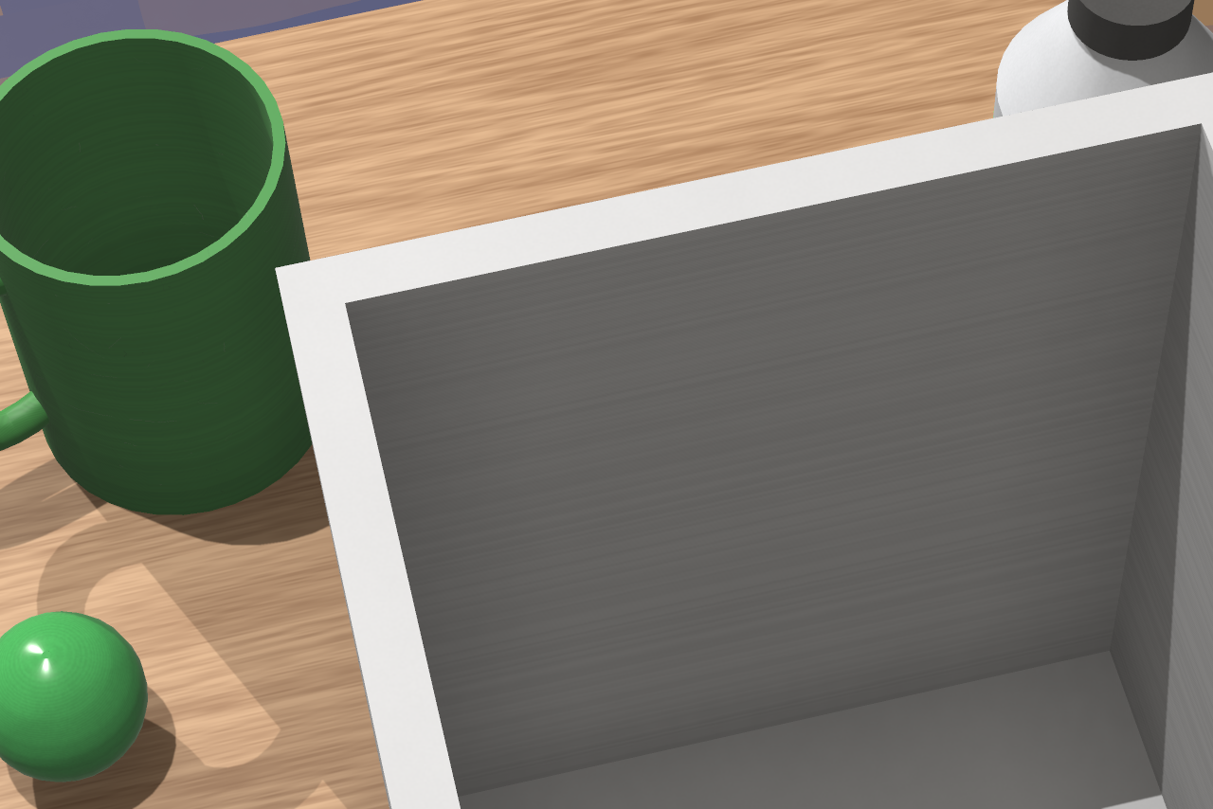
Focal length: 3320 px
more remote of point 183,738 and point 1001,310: Point 183,738
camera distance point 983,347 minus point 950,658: -0.115 meters
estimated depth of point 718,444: 0.727 meters
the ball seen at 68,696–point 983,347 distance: 0.248 meters
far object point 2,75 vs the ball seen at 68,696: Point 2,75
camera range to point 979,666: 0.841 meters
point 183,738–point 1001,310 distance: 0.261 meters
